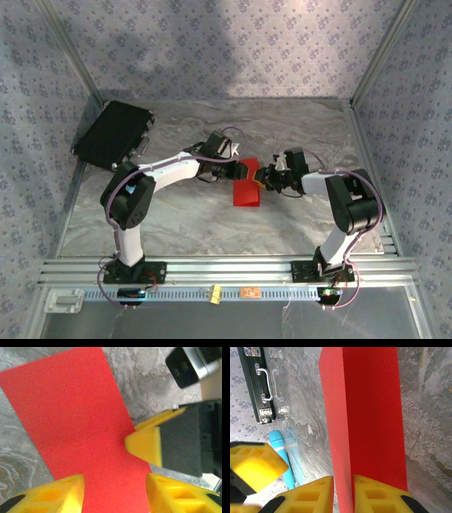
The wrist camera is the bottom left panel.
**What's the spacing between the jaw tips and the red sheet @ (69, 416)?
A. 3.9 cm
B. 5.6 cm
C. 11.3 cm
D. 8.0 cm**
D

